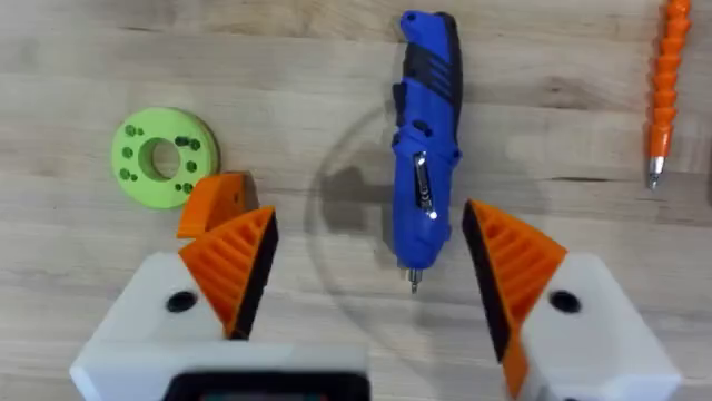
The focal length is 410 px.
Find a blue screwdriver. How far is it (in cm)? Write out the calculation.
Position in the image: (428, 89)
Edges: (393, 151), (459, 152)
Span in the image = √((459 − 393)² + (152 − 151)²) = 66 px
True span ≈ 5.3 cm
Distance from the camera = focal length × true span ÷ span in the image = 410 × 5.3 ÷ 66 = 32.9 cm
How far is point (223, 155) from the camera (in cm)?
36.6
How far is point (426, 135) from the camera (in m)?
0.316
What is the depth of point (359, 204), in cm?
36.4
